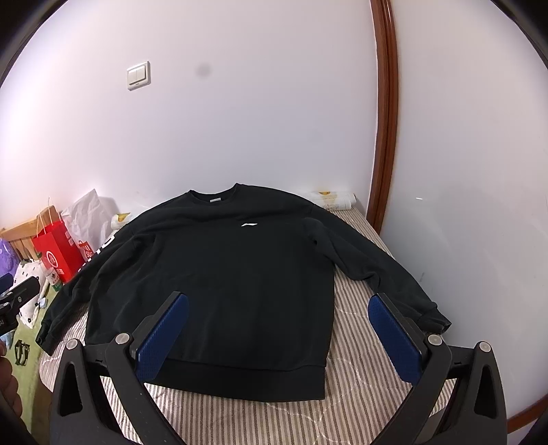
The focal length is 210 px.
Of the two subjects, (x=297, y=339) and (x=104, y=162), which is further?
(x=104, y=162)

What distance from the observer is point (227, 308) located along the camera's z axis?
374mm

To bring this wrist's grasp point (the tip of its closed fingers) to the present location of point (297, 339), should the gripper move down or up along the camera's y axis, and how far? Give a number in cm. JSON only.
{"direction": "down", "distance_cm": 14.4}

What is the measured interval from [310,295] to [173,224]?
1.512ft

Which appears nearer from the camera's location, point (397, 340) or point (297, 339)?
point (397, 340)

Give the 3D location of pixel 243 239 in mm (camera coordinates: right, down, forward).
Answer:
(-88, 23, 567)

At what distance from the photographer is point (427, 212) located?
0.48 m

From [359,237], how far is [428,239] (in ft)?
0.68

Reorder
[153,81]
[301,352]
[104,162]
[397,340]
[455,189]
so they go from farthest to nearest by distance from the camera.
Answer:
1. [104,162]
2. [153,81]
3. [455,189]
4. [301,352]
5. [397,340]

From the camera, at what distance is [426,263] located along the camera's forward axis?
1.587 ft

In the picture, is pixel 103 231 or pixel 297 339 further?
pixel 103 231

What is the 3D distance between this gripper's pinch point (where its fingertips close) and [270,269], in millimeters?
344

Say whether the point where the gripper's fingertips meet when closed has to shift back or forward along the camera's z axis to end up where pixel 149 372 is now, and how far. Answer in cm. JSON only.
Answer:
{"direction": "back", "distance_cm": 7.0}

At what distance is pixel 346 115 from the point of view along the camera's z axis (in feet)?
2.00

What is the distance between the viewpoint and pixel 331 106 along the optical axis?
0.59 m

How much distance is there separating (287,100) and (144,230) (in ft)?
1.98

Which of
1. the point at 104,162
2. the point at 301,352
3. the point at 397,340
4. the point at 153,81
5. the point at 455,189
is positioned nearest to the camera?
the point at 397,340

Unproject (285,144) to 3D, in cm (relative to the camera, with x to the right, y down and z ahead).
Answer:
(3.0, -27.8, 64.8)

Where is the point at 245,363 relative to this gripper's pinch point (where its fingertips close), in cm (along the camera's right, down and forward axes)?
(-4.8, 16.4, 14.5)

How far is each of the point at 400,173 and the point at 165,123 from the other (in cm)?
79.7

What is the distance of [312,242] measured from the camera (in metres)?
0.55

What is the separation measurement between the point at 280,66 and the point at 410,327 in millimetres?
708

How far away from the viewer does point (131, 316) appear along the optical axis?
1.065ft

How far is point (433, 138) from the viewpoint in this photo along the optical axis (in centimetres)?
41.1

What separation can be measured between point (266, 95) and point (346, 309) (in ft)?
2.05

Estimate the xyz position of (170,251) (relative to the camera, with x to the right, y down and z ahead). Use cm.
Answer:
(-28.7, 5.7, 52.0)

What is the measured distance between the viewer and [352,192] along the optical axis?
75.5 centimetres
